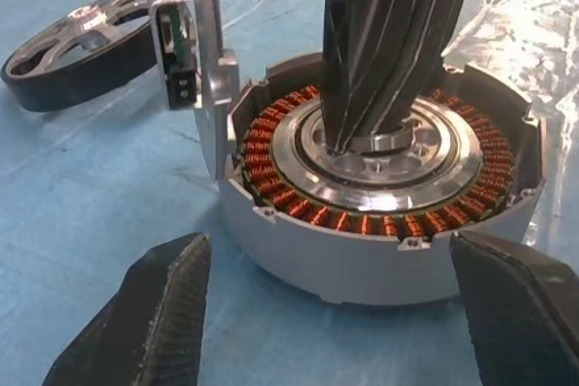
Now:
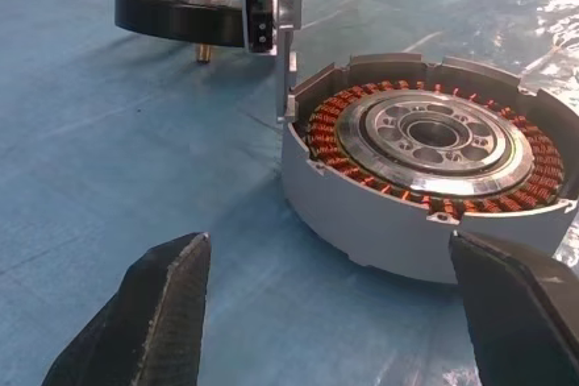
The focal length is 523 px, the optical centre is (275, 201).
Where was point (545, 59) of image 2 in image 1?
[477, 21]
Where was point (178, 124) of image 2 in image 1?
[107, 158]
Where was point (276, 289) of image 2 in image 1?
[233, 330]
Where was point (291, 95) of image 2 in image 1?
moved
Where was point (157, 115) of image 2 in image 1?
[83, 151]
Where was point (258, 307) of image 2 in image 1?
[216, 355]
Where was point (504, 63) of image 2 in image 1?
hidden
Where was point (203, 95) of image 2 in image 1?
[130, 120]
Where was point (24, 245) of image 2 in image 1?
out of view
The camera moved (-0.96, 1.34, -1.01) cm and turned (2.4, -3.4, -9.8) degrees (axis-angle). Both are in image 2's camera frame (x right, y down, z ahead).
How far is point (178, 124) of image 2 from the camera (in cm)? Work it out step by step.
Match in image 1: (107, 158)
Lens distortion: small
Corrected for the turn = (107, 158) rotated by (-2.4, 3.4, 9.8) degrees = (149, 156)
Shift in y = 156 - 124 = 32 px
Pixels from centre = 156 - 201 = -45 px
Depth = (focal length * move down - pixels from centre * move ahead) / shift = (523 * 1.34 - (-45) * (-1.01)) / 32 = (700.82 - 45.45) / 32 = 655.37 / 32 = 20.5 cm
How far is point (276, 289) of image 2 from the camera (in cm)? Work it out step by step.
Match in image 1: (233, 330)
Lens distortion: small
Corrected for the turn = (233, 330) rotated by (-2.4, 3.4, 9.8) degrees = (240, 346)
Shift in y = 346 - 289 = 57 px
Pixels from centre = 346 - 201 = 145 px
Depth = (focal length * move down - pixels from centre * move ahead) / shift = (523 * 1.34 - 145 * (-1.01)) / 57 = (700.82 - (-146.45)) / 57 = 847.27 / 57 = 14.9 cm
